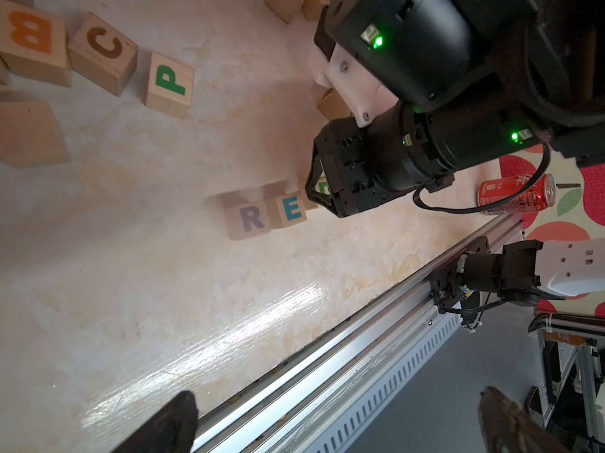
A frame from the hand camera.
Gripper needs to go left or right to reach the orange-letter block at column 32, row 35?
left
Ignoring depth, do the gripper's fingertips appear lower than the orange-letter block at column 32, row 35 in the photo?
yes
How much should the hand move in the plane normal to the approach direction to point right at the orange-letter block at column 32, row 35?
left 183mm, then up 118mm
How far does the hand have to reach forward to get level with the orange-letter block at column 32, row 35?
143mm
